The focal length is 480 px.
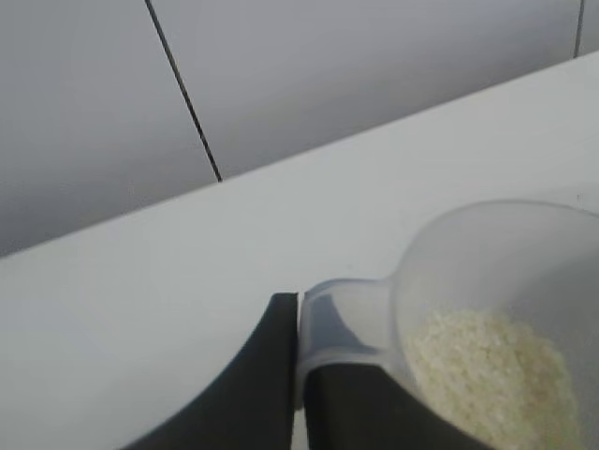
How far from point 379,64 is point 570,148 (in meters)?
0.191

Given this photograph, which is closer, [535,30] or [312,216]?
[312,216]

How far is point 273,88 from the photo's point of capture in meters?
0.439

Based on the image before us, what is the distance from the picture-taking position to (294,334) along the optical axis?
9.8cm

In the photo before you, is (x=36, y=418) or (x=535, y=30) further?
(x=535, y=30)

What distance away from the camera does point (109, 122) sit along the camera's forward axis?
1.348 ft

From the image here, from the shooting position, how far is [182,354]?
277mm

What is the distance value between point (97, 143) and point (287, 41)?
7.31 inches

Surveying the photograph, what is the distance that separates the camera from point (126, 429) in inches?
9.95

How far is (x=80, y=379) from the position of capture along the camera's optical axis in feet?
0.922

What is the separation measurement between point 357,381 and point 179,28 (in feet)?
1.192

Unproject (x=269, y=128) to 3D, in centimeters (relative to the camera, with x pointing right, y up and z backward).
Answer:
(-3.5, 8.1, -46.7)

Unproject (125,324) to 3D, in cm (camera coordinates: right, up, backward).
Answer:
(-11.2, -7.0, -30.3)

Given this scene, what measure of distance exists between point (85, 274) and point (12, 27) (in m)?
0.183

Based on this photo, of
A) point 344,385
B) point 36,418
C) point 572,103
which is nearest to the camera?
point 344,385

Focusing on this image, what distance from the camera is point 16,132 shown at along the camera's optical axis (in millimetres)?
394

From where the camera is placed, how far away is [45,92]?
0.381 meters

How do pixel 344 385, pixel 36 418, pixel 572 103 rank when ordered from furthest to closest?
1. pixel 572 103
2. pixel 36 418
3. pixel 344 385

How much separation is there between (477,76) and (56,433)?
474mm

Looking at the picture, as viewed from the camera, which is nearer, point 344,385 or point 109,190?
point 344,385

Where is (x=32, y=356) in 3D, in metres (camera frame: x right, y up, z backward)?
(-0.169, -0.089, -0.301)

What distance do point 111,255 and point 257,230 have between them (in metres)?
0.113

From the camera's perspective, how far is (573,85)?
0.382 metres
